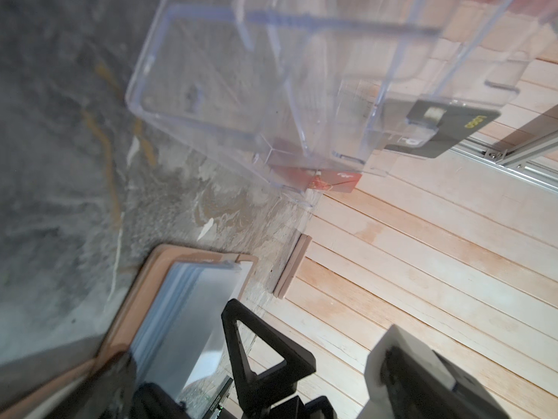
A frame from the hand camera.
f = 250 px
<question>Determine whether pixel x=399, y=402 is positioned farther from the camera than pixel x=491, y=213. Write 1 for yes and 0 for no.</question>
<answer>0</answer>
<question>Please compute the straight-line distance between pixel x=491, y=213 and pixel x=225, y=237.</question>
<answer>33.0 inches.</answer>
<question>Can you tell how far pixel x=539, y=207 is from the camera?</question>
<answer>28.3 inches.</answer>
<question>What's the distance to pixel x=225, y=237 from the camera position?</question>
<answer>5.9 inches.</answer>
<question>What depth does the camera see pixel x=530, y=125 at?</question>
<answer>23.7 inches.</answer>
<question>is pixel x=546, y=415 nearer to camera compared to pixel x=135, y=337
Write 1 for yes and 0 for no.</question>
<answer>0</answer>
